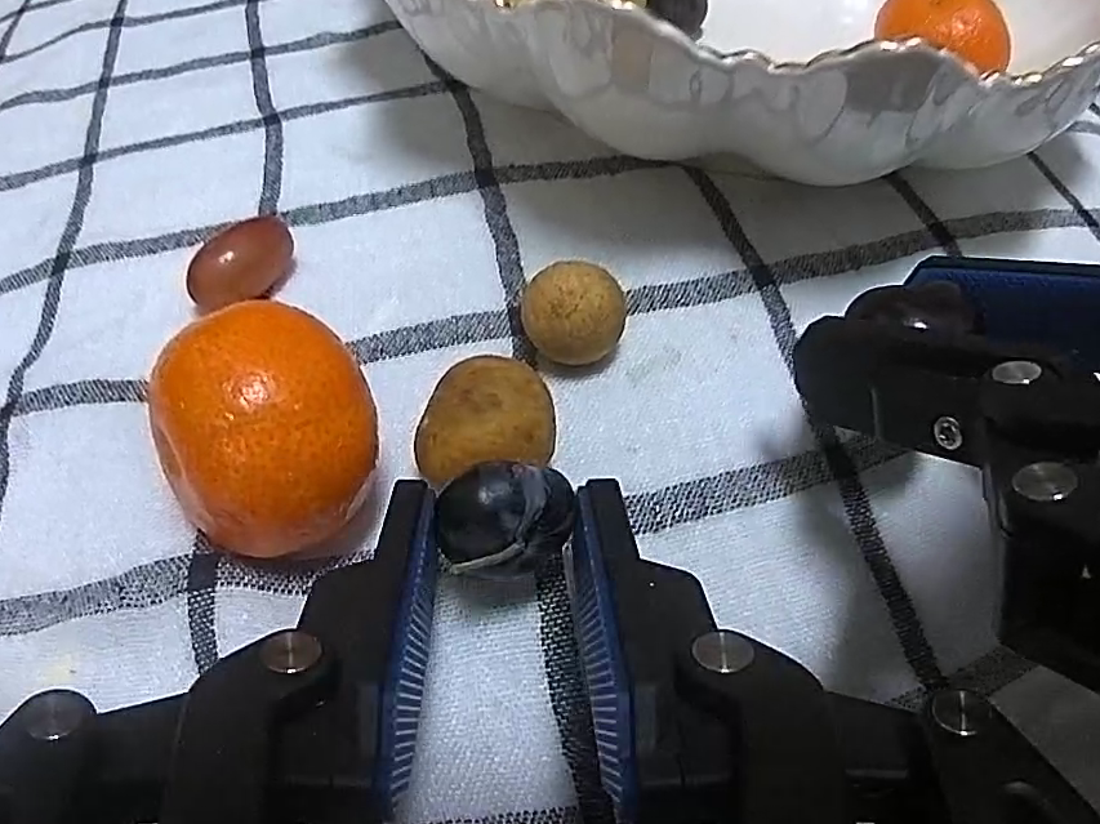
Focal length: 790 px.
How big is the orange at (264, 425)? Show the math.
True size ~ 4.3 cm
Edge pixels: (218, 309), (314, 548)
Size in pixels = sqrt((314 - 218)**2 + (548 - 309)**2) = 258 px
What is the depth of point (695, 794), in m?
0.062
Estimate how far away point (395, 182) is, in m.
0.217
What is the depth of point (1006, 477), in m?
0.070
